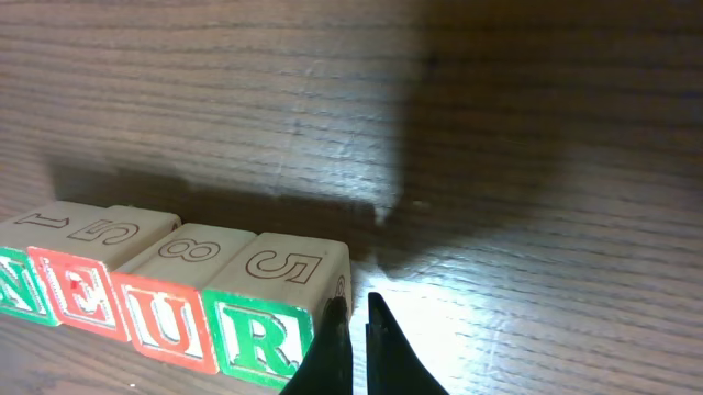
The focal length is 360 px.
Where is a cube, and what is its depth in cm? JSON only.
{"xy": [77, 258], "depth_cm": 9.6}
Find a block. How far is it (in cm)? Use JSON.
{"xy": [159, 281], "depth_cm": 9.0}
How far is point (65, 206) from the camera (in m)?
0.126
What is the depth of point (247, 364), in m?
0.092
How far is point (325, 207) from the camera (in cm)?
10.4
